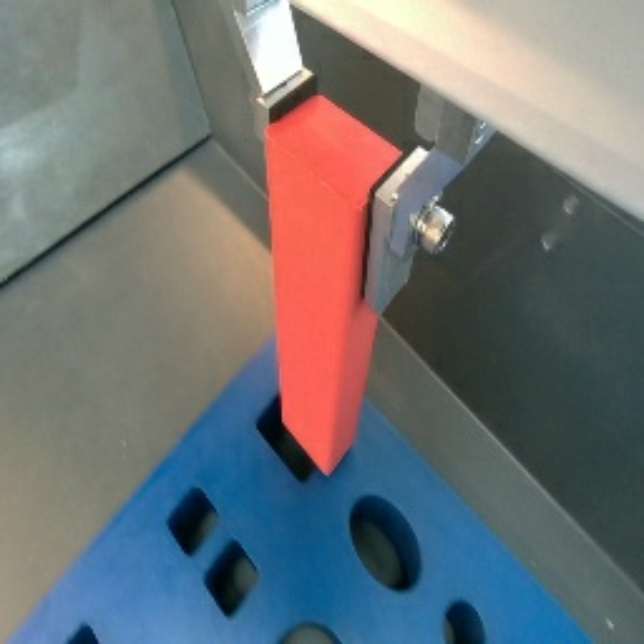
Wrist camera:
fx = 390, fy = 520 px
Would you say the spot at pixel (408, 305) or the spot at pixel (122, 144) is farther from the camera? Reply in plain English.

The spot at pixel (122, 144), it's more distant.

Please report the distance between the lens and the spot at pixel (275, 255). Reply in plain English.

The camera is 5.9 inches from the spot at pixel (275, 255).

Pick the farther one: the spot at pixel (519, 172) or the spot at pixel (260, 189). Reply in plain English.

The spot at pixel (260, 189) is the more distant one.

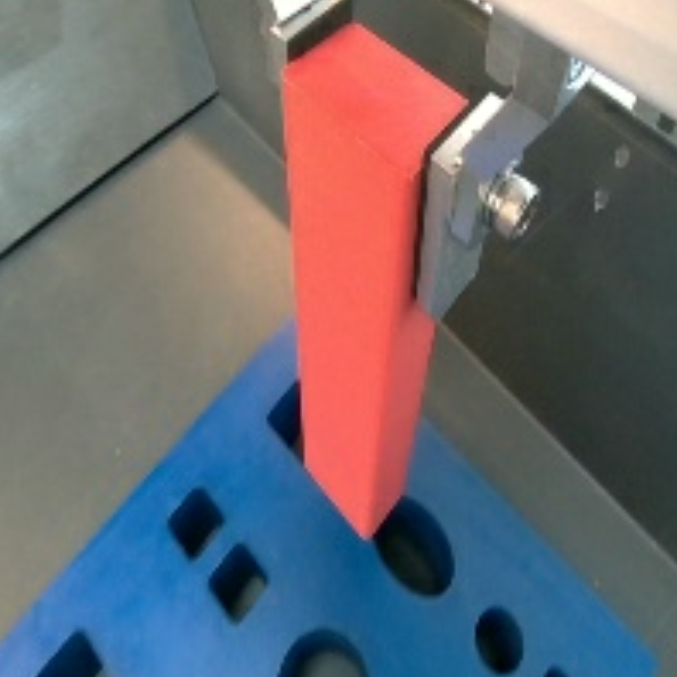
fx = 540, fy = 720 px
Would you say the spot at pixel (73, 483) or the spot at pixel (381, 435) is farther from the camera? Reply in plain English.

The spot at pixel (73, 483), it's more distant.

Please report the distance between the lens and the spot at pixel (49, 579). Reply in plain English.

The camera is 12.1 inches from the spot at pixel (49, 579).

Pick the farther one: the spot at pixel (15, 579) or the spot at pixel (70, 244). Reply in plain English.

The spot at pixel (70, 244) is the more distant one.

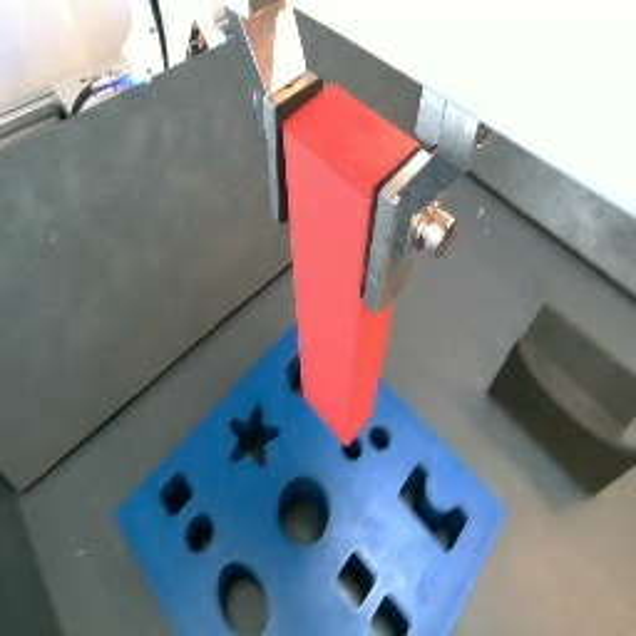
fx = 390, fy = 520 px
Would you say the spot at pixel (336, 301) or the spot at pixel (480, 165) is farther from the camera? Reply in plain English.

The spot at pixel (480, 165), it's more distant.

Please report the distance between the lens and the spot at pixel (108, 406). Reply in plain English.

The camera is 15.5 inches from the spot at pixel (108, 406).

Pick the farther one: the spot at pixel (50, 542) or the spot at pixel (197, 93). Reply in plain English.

The spot at pixel (197, 93) is the more distant one.

